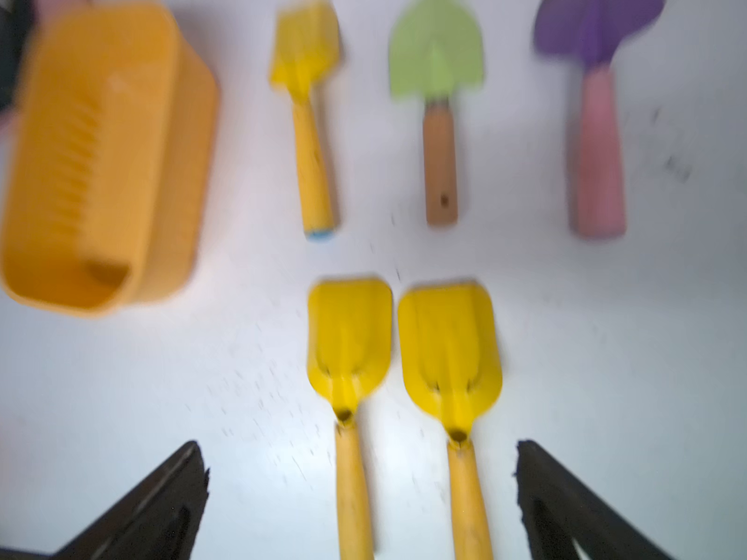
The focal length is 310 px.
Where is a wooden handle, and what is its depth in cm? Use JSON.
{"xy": [440, 179], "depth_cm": 23.4}
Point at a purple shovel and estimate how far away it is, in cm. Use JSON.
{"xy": [581, 28], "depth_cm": 22.7}
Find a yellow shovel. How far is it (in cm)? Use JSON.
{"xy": [447, 323], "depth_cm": 22.5}
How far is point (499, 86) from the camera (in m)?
0.254
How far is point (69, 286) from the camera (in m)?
0.283
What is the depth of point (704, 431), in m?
0.201
